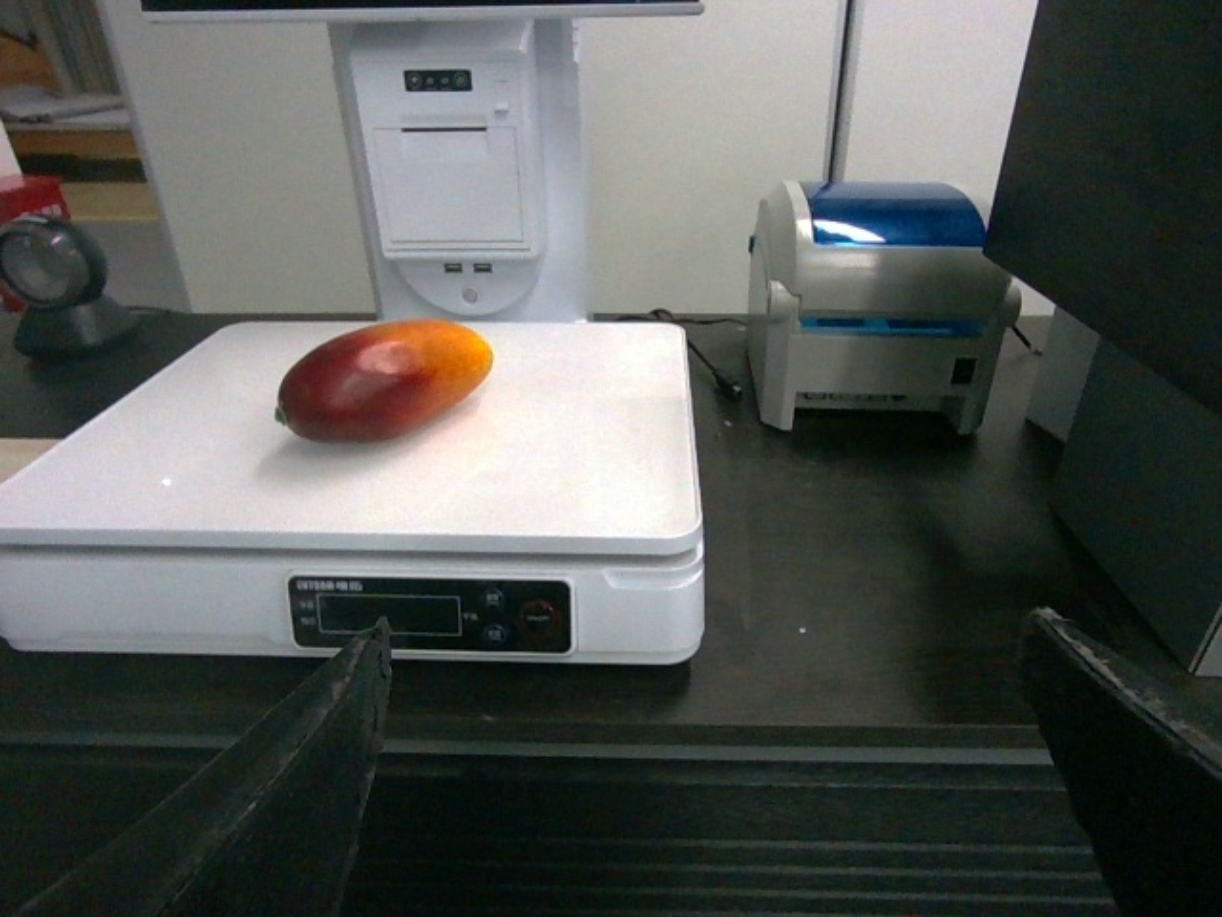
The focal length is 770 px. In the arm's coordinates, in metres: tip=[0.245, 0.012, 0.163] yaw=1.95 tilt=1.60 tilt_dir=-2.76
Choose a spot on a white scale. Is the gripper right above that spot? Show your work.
White scale: at (252, 553)
Going straight down, the gripper lands: below the picture
Error right in the picture ≈ -0.184 m
Error up in the picture ≈ 0.211 m
Picture right, in the arm's axes = (cos(yaw), sin(yaw)) = (cos(1.95), sin(1.95)) = (-0.370, 0.929)
Picture up, in the arm's axes = (-sin(yaw), cos(yaw)) = (-0.929, -0.370)
Move = error right × picture right + error up × picture up = -0.184 × (-0.370, 0.929) + 0.211 × (-0.929, -0.370) = (-0.128, -0.249) m
Goal = tip + move = (0.245, 0.012) + (-0.128, -0.249) = (0.117, -0.237) m
Length of the move = √((-0.128)² + (-0.249)²) = 0.280 m
Lined up (within 0.02 m)? 0.280 ≥ 0.02, so no
